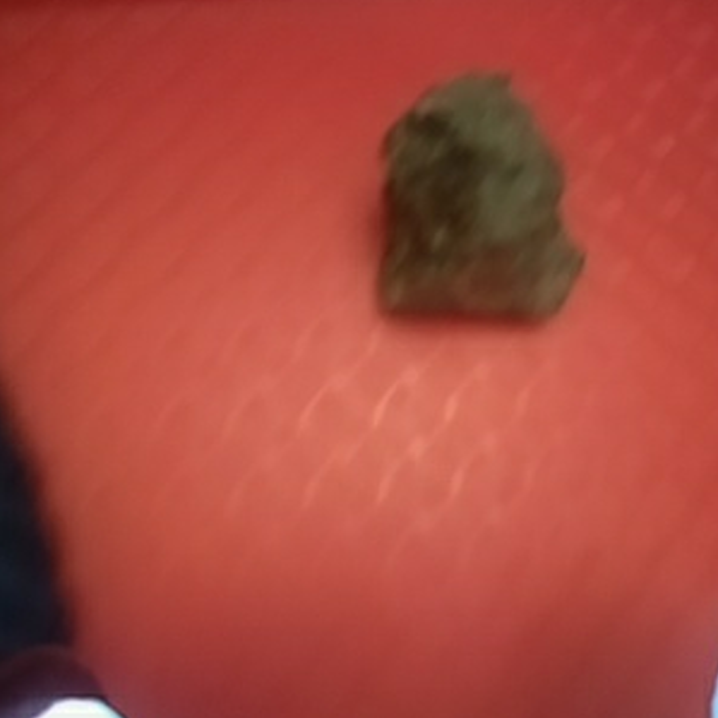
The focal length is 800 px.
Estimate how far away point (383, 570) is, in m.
0.125
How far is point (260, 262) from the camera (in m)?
0.132
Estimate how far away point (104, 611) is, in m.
0.120
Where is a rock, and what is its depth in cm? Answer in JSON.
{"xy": [474, 207], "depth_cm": 10.6}
